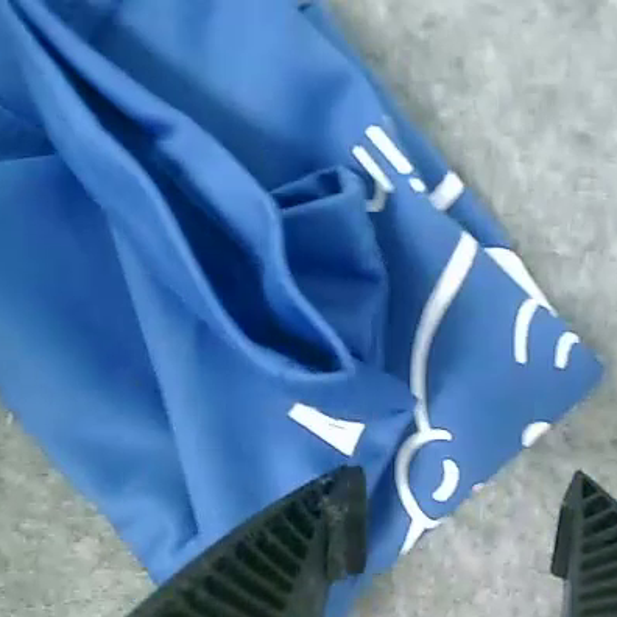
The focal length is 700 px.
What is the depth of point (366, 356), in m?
0.175
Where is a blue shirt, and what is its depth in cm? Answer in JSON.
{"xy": [197, 265], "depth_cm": 15.6}
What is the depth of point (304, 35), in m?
0.159
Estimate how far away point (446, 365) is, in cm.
18.4
